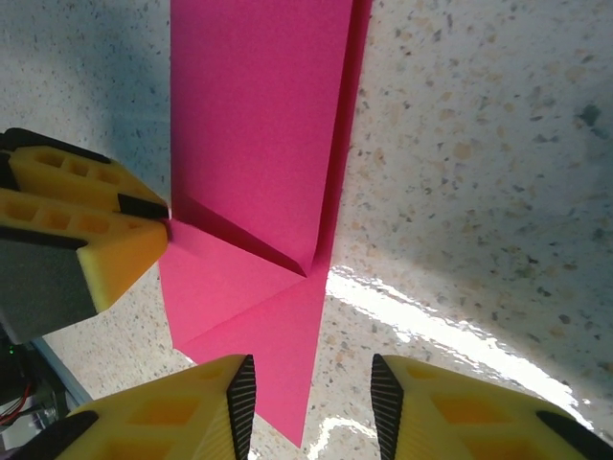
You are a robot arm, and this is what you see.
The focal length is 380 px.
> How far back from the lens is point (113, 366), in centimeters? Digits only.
29.0
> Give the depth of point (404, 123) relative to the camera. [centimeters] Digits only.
10.5
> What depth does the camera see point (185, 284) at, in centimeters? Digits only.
19.5
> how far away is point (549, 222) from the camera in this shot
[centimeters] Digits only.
8.8
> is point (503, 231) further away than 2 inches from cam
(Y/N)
Y.
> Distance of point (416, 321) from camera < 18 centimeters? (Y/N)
Y.
